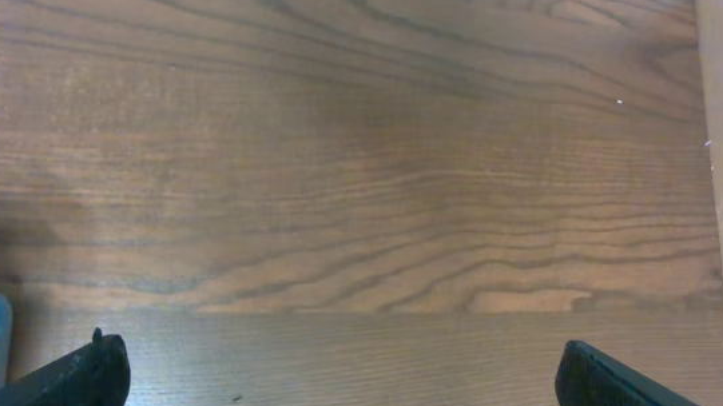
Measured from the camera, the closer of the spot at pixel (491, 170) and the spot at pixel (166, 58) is the spot at pixel (166, 58).
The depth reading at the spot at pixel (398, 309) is 14 in.
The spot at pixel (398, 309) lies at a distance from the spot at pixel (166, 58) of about 11 in.
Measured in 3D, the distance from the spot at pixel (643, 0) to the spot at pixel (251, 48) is 17 in.
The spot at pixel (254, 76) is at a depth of 14 in.
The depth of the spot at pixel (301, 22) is 15 in.
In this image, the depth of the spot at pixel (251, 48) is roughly 14 in.
